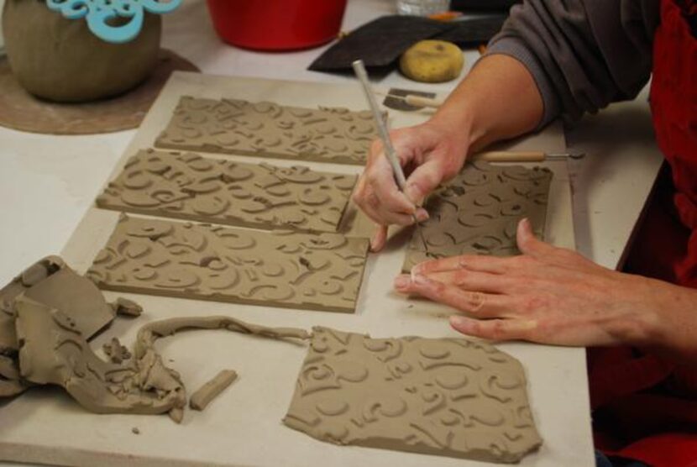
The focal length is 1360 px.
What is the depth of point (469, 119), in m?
1.11
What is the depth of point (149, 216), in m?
1.07
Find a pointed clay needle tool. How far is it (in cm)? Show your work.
Pixel: (385, 137)
Opposite edges: (358, 60), (427, 253)
Size in pixels = sqrt((427 - 358)^2 + (253 - 60)^2) = 205 px
Real size ≈ 15.4 cm
Distance from the camera = focal length * real size / size in pixels = 1360 * 15.4 / 205 = 102.2 cm
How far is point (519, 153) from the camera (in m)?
1.15
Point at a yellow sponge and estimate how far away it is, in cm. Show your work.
Pixel: (432, 61)
Opposite edges: (400, 63), (463, 60)
Size in pixels = sqrt((463 - 400)^2 + (63 - 60)^2) = 63 px
Real size ≈ 6.1 cm
Distance from the camera = focal length * real size / size in pixels = 1360 * 6.1 / 63 = 131.7 cm
